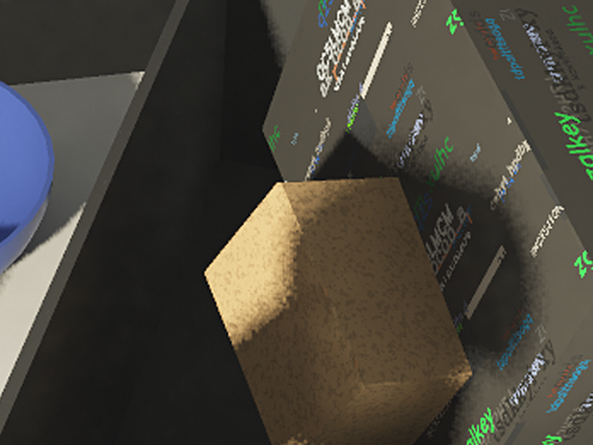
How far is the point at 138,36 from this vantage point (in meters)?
1.442

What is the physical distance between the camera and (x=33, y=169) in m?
0.895

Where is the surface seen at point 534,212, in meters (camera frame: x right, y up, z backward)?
(0.075, 0.003, -0.545)

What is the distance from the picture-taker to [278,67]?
0.909 m

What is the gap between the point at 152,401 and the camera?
0.821 metres

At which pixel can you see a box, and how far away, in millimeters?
(515, 184), 554 millimeters

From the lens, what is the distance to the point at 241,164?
957 mm

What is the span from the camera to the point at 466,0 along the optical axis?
0.586 metres

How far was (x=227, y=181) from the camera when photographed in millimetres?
946

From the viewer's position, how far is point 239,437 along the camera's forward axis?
31.81 inches
